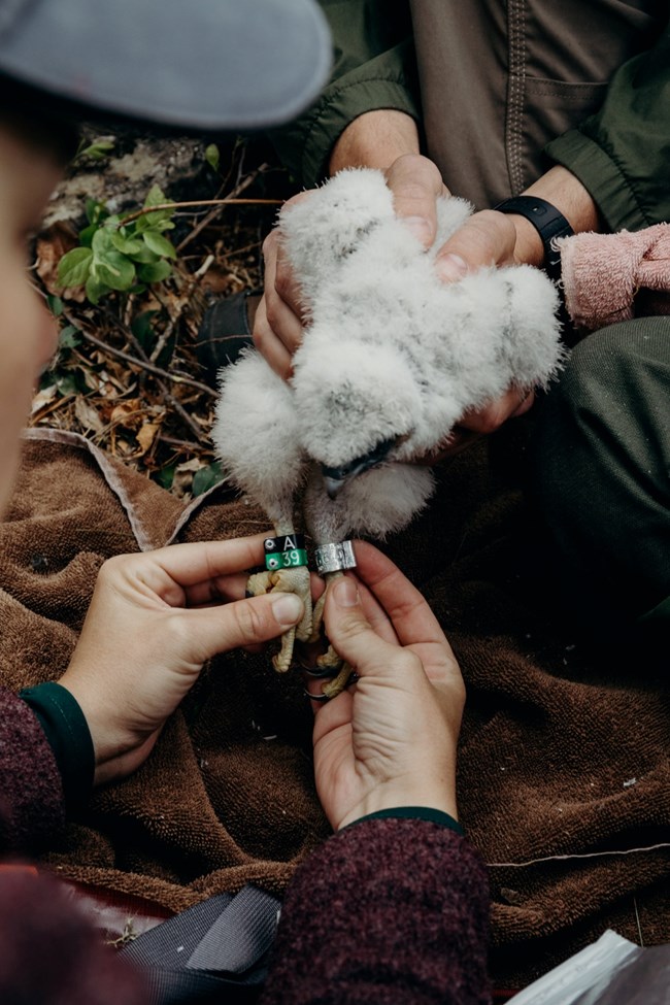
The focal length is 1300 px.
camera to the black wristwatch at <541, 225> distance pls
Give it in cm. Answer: ~82.6 centimetres
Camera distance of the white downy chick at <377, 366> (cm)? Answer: ~64.4 centimetres
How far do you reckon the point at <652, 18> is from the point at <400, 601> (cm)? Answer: ~42.9 centimetres
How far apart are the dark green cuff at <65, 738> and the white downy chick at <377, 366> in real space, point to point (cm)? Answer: ~27.2 centimetres
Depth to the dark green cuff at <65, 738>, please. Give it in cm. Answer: ~72.1 centimetres
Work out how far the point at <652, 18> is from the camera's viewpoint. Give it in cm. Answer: ~86.8 centimetres
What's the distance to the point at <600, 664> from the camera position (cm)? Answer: ~83.7 centimetres
